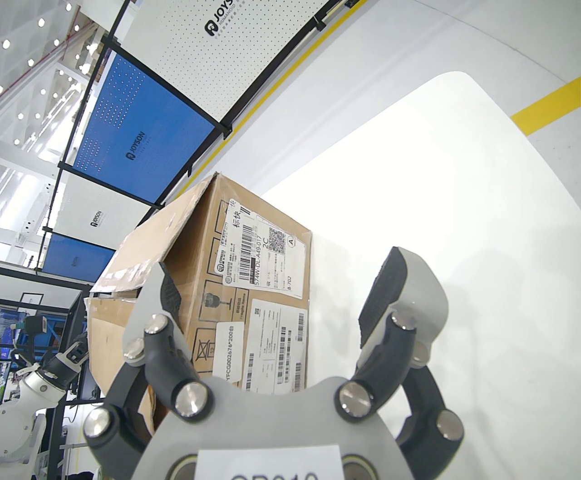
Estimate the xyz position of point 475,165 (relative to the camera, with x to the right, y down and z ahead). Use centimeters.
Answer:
(18.4, -7.2, 19.7)

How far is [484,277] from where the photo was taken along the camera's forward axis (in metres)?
0.169

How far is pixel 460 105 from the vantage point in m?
0.220

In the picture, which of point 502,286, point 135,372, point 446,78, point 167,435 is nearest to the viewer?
point 167,435

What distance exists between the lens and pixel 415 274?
3.25 inches

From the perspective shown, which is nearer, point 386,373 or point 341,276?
point 386,373

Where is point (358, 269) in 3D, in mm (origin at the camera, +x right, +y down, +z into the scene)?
(83, 35, 246)

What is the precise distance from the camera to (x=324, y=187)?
316 mm

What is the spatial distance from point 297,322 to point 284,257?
0.248 ft

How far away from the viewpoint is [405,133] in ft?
0.835

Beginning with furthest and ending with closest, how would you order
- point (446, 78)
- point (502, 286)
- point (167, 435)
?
1. point (446, 78)
2. point (502, 286)
3. point (167, 435)

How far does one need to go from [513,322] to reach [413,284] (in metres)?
0.147

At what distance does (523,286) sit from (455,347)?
0.069 meters

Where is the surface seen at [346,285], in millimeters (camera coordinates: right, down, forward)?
(70, 53, 251)

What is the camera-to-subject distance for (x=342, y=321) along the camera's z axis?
0.792 feet

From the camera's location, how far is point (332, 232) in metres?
0.283

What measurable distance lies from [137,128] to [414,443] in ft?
8.434

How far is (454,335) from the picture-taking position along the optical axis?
17.1 cm

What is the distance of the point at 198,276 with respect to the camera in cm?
16.6

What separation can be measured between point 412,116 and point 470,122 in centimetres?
6.4

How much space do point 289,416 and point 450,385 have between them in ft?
0.604

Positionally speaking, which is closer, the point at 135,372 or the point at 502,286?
the point at 135,372

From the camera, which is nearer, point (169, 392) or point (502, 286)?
point (169, 392)
